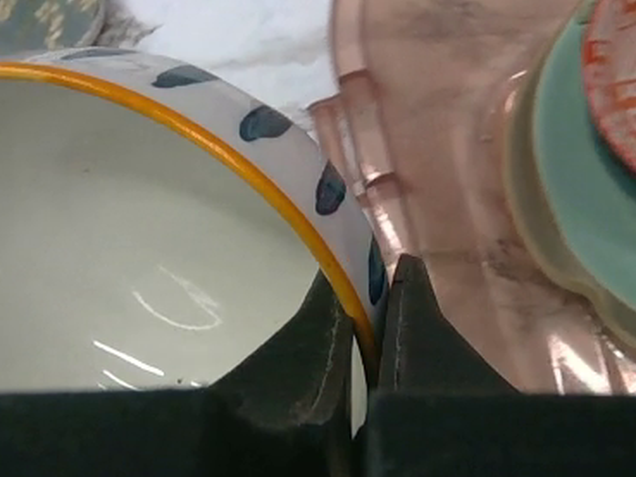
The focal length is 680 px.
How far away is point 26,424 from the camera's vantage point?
3.6cm

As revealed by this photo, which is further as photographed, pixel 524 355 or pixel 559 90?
pixel 524 355

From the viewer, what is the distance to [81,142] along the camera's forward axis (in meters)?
0.15

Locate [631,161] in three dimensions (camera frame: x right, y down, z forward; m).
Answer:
(0.109, -0.027, 0.223)

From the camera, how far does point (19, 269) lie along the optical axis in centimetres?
16.7

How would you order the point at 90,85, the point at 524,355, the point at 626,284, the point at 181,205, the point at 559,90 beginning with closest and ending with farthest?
the point at 90,85
the point at 181,205
the point at 626,284
the point at 559,90
the point at 524,355

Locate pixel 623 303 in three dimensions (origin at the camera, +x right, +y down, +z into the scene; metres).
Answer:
(0.129, 0.028, 0.276)

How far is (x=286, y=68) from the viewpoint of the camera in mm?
445

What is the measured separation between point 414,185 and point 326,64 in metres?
0.10

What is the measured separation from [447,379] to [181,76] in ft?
0.22

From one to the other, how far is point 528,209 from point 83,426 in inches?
12.78

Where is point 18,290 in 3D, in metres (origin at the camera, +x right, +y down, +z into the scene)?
(-0.069, 0.012, 0.168)

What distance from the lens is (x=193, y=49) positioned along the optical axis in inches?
18.61

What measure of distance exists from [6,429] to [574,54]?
0.31 metres

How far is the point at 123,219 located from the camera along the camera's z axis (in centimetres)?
16.4

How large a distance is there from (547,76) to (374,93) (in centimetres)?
13.9

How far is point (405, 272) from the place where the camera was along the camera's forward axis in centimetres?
13.2

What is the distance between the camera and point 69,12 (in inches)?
20.14

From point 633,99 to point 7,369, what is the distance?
216mm

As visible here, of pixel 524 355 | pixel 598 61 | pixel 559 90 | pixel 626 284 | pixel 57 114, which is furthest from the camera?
pixel 524 355

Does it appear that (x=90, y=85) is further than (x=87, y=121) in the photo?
No

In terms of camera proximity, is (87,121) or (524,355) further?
(524,355)

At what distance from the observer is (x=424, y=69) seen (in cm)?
41.2
